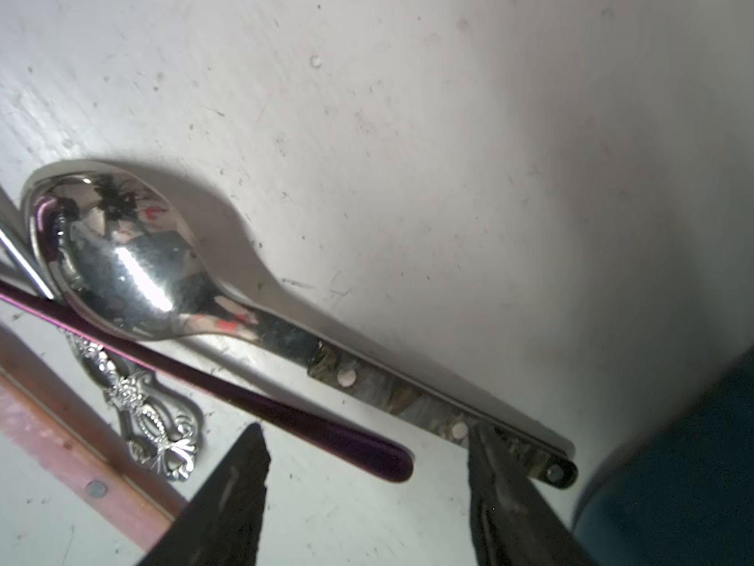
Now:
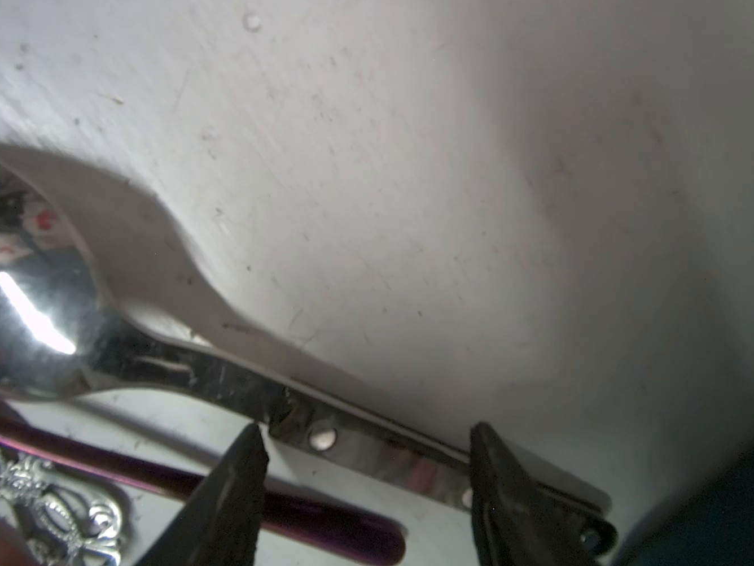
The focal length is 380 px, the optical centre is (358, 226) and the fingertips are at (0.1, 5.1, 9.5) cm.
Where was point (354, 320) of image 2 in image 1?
[378, 280]
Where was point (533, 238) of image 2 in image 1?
[516, 222]
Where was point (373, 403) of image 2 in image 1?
[389, 349]
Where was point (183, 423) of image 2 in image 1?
[247, 357]
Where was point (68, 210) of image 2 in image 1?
[176, 204]
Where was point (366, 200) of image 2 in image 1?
[390, 190]
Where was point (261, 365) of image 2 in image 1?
[303, 322]
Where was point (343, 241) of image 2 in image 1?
[373, 219]
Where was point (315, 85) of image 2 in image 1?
[357, 106]
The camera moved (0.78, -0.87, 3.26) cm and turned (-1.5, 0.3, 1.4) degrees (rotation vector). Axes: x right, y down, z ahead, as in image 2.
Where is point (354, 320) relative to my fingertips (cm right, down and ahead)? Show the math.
Same point in image 1: (378, 280)
Lens distortion: small
Without the rotation = (378, 280) rotated by (1.5, -0.3, -1.4) degrees = (377, 269)
Shift in y = 269 - 320 = -51 px
Pixels from centre = 269 - 226 = 43 px
Depth = (focal length · move down - pixels from centre · move ahead) / shift = (380 · (-0.87) - 43 · 3.26) / (-51) = (-330.6 - 140.18) / (-51) = -470.78 / (-51) = 9.2 cm
Right of the camera ≈ -0.1 cm
Down from the camera ≈ 2.1 cm
Offset = (right, down, depth) - fingertips = (-0.1, 2.1, 9.2) - (0.1, 5.1, 9.5) = (-0.2, -3.0, -0.3) cm
Would closing now pinch that exact spot? no
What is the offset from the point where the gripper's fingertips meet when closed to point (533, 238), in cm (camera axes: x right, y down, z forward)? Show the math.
Same point in image 1: (516, 222)
Lens distortion: small
Without the rotation = (516, 222) rotated by (1.5, -0.3, -1.4) degrees = (514, 208)
Shift in y = 208 - 238 = -30 px
Pixels from centre = 208 - 226 = -18 px
Depth = (focal length · move down - pixels from centre · move ahead) / shift = (380 · (-0.87) - (-18) · 3.26) / (-30) = (-330.6 - (-58.68)) / (-30) = -271.92 / (-30) = 9.1 cm
Right of the camera = (x - centre x) · depth / focal length = (533 - 358) · 9.1 / 380 = 4.2 cm
Down from the camera = (y - centre y) · depth / focal length = (238 - 226) · 9.1 / 380 = 0.3 cm
Offset = (right, down, depth) - fingertips = (4.2, 0.3, 9.1) - (0.1, 5.1, 9.5) = (4.1, -4.8, -0.4) cm
Would closing now pinch that exact spot? no
